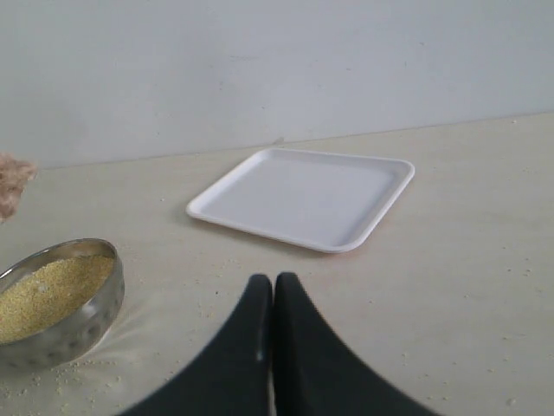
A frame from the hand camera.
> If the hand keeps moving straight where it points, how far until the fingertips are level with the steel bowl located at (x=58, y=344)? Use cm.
18.4 centimeters
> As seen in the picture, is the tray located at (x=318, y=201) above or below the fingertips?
above
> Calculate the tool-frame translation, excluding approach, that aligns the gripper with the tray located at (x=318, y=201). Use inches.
right: 2.3 inches, down: 5.0 inches
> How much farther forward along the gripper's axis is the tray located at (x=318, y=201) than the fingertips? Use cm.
38.9 centimeters
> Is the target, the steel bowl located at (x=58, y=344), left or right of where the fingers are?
left
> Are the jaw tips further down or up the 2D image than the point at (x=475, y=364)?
up
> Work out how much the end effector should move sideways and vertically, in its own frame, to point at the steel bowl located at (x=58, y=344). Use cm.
left: 17.3 centimeters, down: 16.8 centimeters
